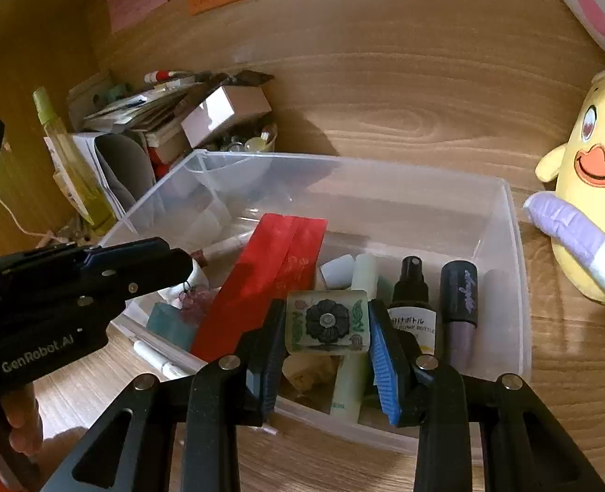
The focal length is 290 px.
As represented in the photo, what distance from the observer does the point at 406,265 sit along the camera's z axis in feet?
0.57

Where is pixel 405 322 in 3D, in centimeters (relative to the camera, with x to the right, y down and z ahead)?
(5.0, 3.8, 13.2)

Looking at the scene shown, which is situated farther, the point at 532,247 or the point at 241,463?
the point at 532,247

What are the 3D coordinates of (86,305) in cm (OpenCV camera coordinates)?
(-7.9, 2.2, 8.1)

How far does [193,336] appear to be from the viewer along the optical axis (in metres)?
0.16

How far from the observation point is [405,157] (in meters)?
0.28

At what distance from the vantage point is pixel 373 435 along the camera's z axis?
75 millimetres

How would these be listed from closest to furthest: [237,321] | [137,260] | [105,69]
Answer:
[137,260] → [237,321] → [105,69]

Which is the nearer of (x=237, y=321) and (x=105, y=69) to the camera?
(x=237, y=321)

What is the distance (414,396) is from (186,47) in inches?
15.93

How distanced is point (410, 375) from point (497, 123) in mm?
258

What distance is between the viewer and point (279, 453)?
134 millimetres

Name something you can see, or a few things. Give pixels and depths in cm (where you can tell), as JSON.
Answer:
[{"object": "green tube", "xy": [350, 388], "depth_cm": 13.7}, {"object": "yellow-green bottle", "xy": [74, 166]}, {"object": "purple tube", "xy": [460, 306], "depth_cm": 14.7}, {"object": "spray bottle", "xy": [411, 301], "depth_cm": 14.4}, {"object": "translucent tile", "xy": [328, 322], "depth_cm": 11.6}, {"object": "clear plastic bin", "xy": [514, 254]}]

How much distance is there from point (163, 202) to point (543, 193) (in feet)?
0.98

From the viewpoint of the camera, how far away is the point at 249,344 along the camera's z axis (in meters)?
0.09

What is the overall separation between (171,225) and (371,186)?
0.17 metres

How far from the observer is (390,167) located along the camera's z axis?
0.18 metres

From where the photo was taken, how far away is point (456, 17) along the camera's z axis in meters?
0.16
